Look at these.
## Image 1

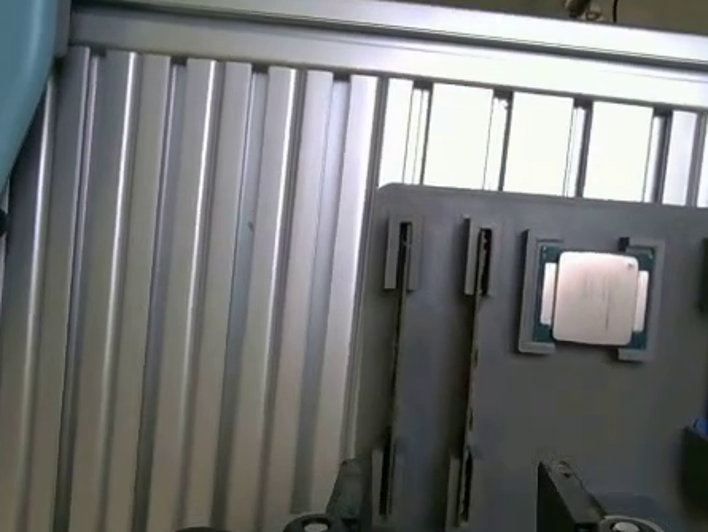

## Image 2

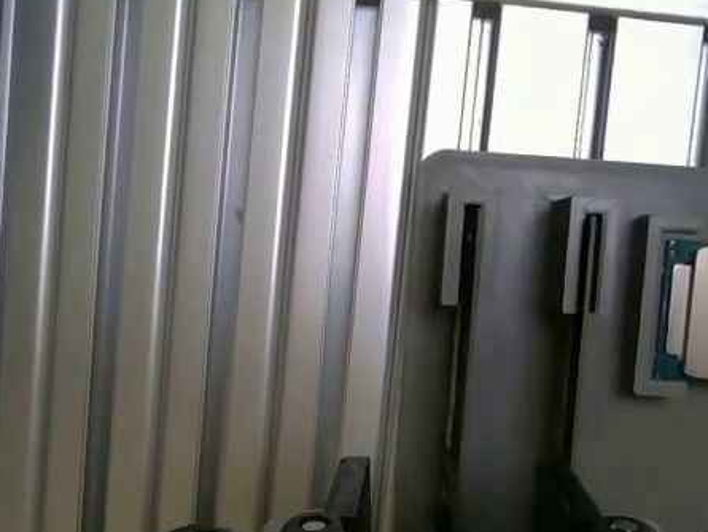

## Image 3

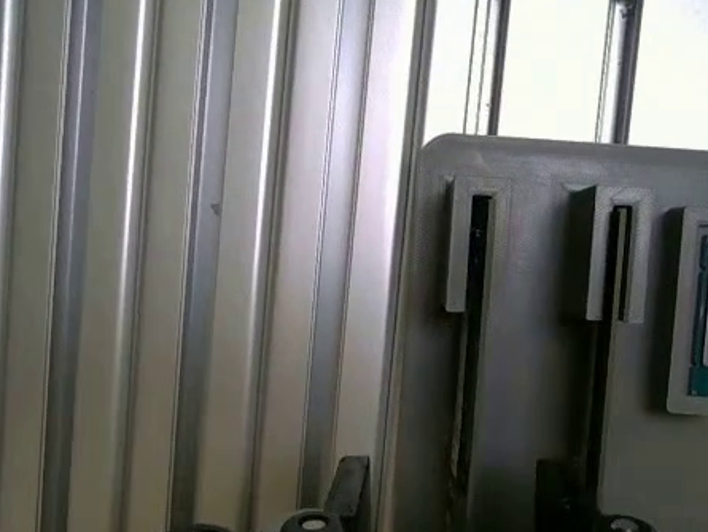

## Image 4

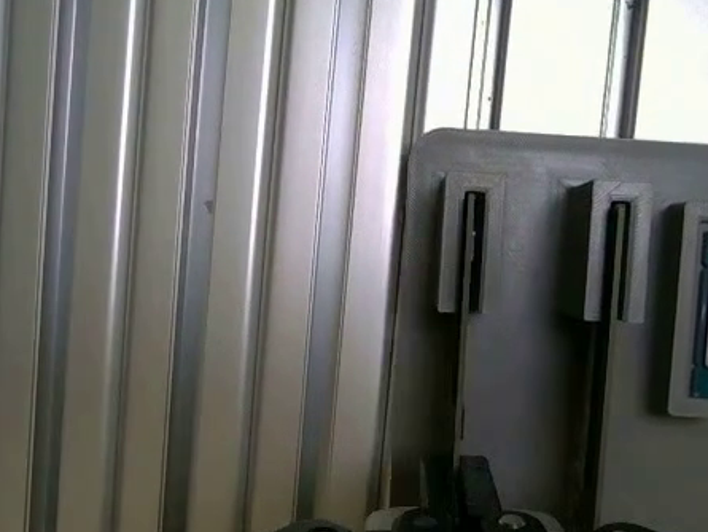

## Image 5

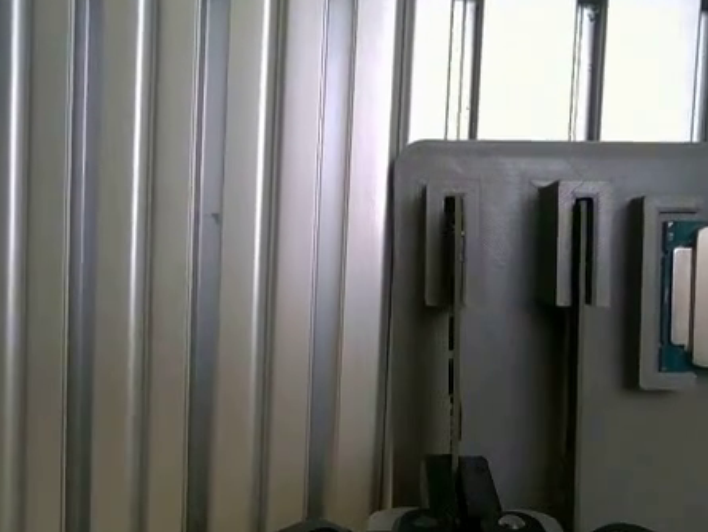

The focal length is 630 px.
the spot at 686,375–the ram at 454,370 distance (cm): 7.0
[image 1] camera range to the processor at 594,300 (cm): 28.2
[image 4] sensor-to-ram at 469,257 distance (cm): 15.8
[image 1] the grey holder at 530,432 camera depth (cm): 29.7
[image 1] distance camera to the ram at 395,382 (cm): 30.1
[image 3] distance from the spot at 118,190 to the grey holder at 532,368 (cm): 13.3
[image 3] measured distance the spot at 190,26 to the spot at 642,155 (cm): 13.8
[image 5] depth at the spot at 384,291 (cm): 20.1
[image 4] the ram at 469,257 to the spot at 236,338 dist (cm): 7.4
